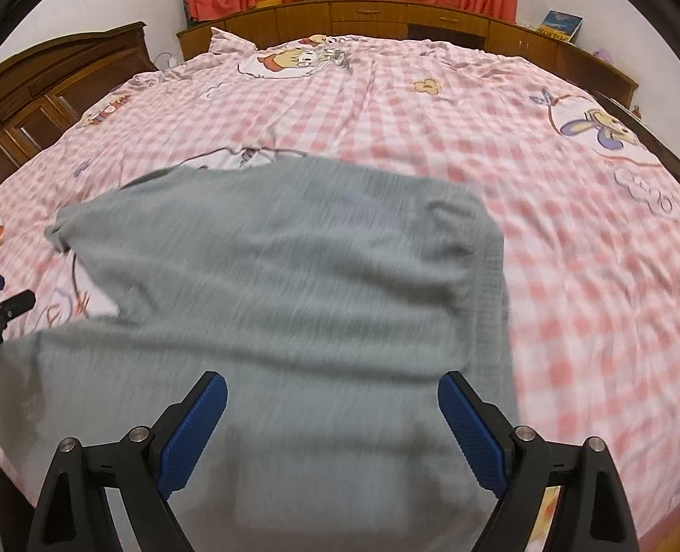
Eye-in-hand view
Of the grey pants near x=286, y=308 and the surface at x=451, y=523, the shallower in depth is the surface at x=451, y=523.
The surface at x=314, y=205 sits 24.0 centimeters from the camera.
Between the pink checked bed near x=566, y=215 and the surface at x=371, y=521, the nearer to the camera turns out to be the surface at x=371, y=521.
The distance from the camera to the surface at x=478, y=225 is 19.0 centimeters.
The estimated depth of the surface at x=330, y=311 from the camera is 18.0 centimeters.
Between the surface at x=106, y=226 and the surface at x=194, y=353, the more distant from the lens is the surface at x=106, y=226.
